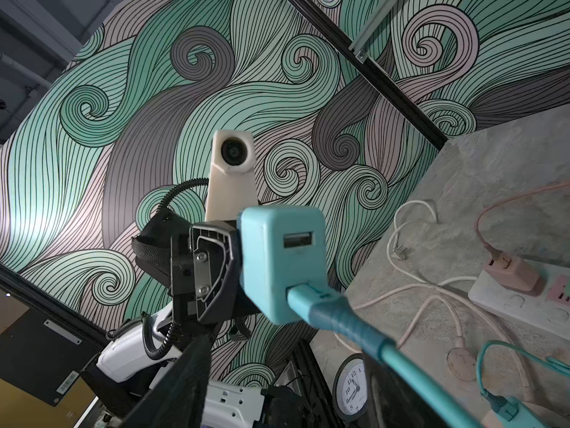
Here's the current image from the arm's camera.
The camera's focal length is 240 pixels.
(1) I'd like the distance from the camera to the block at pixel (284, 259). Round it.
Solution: It's about 9 centimetres away.
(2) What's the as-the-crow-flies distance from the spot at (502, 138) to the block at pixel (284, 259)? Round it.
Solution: Around 69 centimetres, point to point.
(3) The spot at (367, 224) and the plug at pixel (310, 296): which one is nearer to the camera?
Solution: The plug at pixel (310, 296) is closest.
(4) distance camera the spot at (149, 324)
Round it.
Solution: 32 centimetres.
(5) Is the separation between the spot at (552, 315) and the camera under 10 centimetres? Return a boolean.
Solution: false
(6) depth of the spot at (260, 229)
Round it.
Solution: Looks like 9 centimetres.
